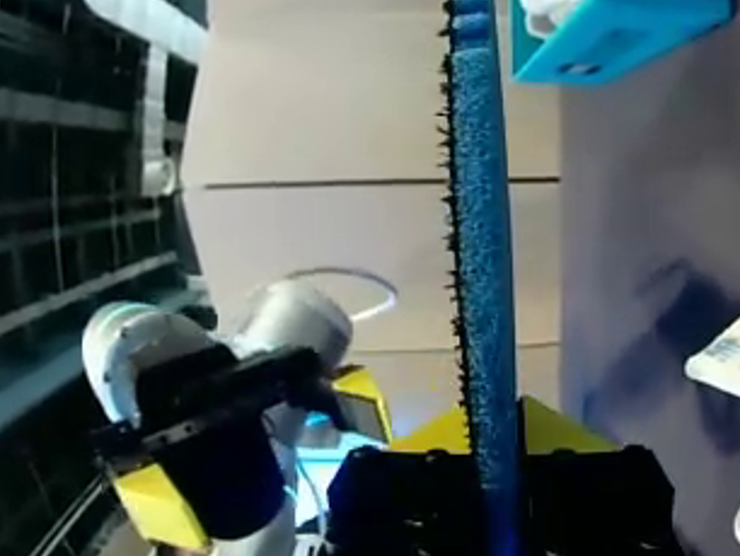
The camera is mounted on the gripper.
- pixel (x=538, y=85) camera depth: 1.63 m.
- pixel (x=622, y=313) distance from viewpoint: 0.66 m.
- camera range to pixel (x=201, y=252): 1.92 m.
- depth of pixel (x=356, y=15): 1.72 m.
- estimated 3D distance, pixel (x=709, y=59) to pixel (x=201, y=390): 0.50 m.
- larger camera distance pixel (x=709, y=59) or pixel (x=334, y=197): Pixel (x=334, y=197).
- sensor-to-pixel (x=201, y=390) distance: 0.25 m.
